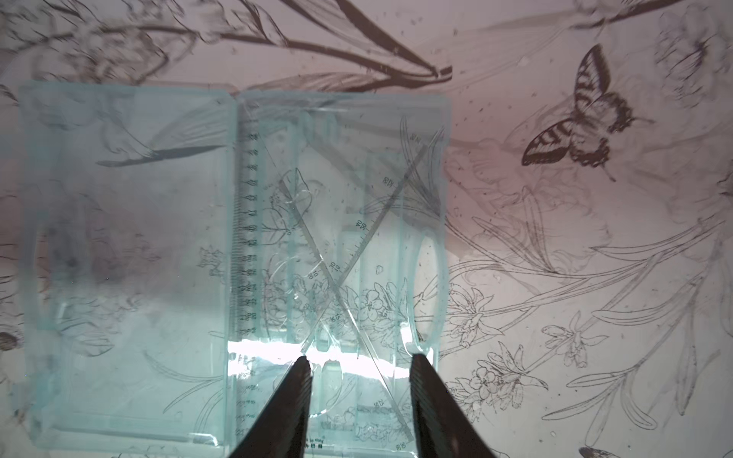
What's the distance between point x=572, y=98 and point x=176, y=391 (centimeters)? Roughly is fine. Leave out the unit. 36
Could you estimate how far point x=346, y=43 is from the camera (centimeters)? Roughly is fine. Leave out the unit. 19
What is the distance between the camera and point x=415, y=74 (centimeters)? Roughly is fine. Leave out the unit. 19
